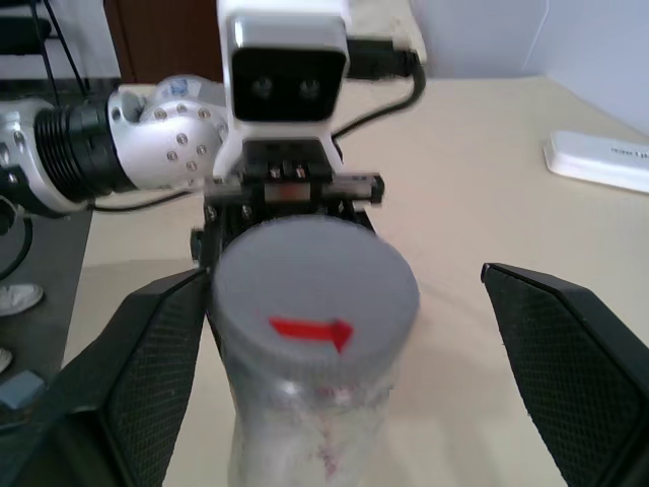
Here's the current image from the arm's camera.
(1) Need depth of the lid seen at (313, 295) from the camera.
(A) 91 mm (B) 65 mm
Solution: A
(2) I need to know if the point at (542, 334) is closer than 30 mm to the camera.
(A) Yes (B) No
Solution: B
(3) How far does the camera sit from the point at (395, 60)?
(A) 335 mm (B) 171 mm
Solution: B
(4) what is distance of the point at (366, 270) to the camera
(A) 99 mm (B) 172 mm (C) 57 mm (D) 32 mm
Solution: A
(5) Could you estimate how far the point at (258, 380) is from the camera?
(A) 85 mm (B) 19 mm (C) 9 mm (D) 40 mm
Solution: A
